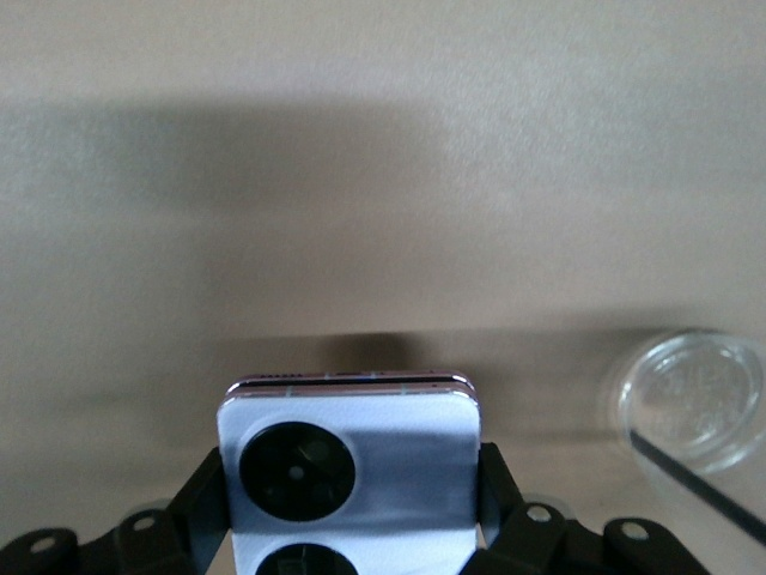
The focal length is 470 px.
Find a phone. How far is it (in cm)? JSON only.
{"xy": [352, 467], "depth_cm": 12.2}
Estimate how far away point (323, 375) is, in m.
0.129
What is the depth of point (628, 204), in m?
0.152
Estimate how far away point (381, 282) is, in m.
0.158
